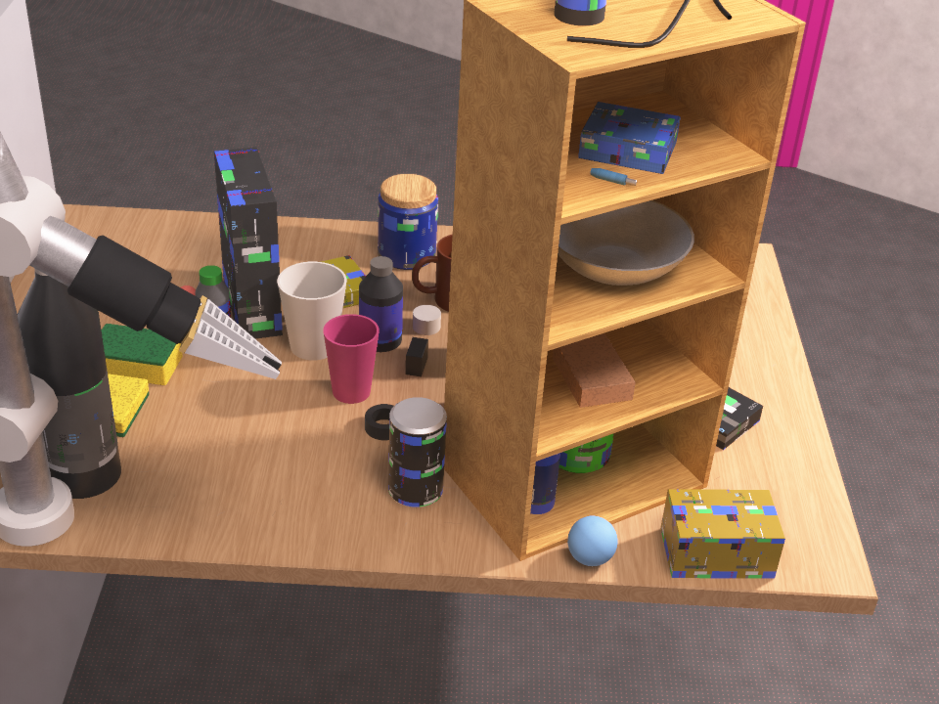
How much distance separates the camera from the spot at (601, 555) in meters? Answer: 1.47 meters from the camera.
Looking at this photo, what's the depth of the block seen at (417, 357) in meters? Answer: Estimated at 1.75 meters.
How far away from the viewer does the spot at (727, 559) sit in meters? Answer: The camera is 1.47 meters from the spot at (727, 559).
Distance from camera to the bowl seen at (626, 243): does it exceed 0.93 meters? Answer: yes
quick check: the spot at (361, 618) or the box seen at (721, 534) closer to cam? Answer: It's the box seen at (721, 534).
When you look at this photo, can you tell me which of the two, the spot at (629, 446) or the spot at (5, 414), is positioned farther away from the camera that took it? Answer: The spot at (629, 446) is farther.
